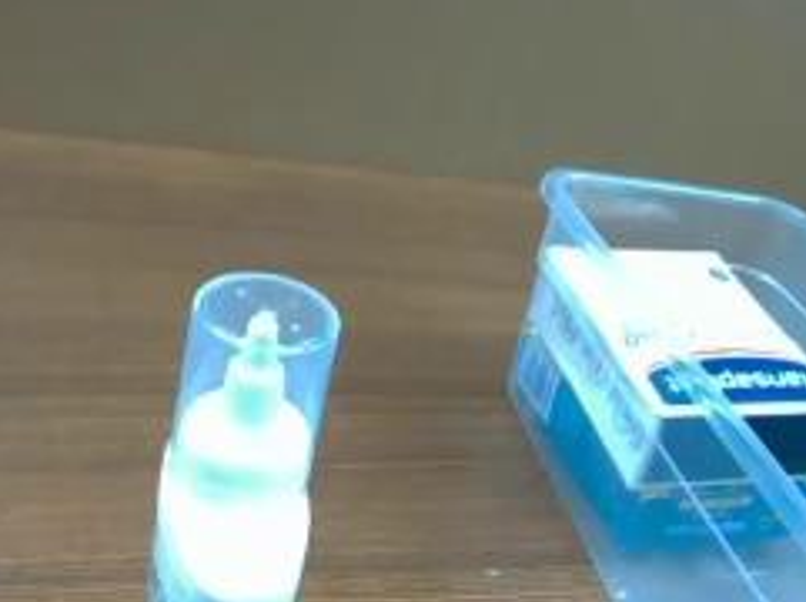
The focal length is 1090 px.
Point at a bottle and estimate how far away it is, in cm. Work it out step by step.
Position in the image: (225, 583)
Edge pixels: (150, 552), (299, 576)
Apparent size = √((299 − 150)² + (576 − 552)²) = 151 px
Actual size ≈ 3.1 cm
Distance from the camera = focal length × actual size ÷ apparent size = 1090 × 3.1 ÷ 151 = 22.4 cm
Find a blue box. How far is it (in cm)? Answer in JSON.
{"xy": [683, 379], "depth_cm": 32.9}
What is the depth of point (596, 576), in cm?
38.7
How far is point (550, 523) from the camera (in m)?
0.406
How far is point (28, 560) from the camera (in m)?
0.327
